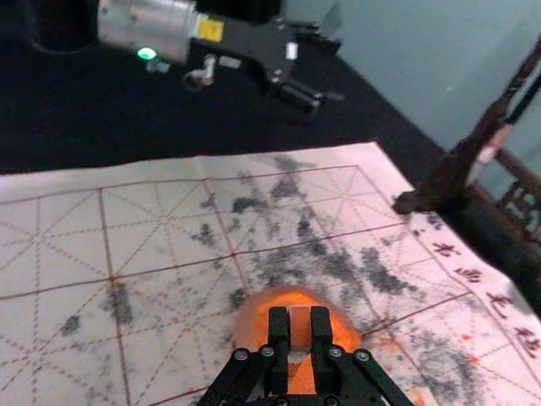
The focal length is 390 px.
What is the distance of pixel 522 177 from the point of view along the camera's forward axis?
13.35 inches

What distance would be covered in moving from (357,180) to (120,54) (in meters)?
0.384

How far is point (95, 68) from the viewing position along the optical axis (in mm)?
512

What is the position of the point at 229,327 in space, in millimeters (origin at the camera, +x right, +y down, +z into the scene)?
(-31, 93, 290)

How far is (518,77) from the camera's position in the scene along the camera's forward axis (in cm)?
33.3

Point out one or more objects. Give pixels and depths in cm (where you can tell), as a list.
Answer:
- orange ink [262,328]
- small orange-ended block [300,328]: 15.2 cm

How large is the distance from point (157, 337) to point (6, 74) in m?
0.392

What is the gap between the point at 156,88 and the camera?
51.1cm

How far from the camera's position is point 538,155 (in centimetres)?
43.7

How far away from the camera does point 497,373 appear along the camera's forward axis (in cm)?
29.8

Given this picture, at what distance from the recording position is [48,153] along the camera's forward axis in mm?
383

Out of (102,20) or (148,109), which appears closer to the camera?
(102,20)

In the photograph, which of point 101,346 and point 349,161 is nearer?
point 101,346

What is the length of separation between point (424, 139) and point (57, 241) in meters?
0.488

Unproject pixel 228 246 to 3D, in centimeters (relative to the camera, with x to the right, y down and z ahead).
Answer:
(-3.7, 3.8, 34.4)

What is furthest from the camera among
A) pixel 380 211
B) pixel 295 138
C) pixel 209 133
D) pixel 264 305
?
pixel 295 138

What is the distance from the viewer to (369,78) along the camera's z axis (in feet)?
2.224

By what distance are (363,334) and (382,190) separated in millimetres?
197
